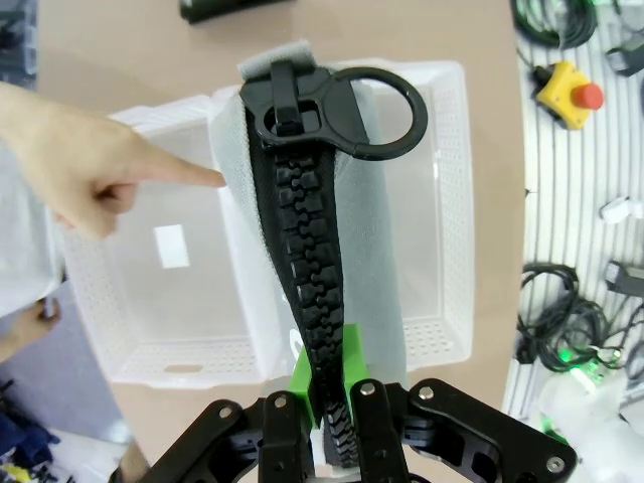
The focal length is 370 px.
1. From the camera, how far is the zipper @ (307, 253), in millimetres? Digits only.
114
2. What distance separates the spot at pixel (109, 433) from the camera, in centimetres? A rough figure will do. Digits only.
174
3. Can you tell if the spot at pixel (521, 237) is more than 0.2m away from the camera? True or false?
True.
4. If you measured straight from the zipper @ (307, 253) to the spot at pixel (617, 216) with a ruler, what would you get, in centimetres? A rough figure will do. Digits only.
60
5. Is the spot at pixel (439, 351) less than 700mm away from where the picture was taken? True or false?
True.
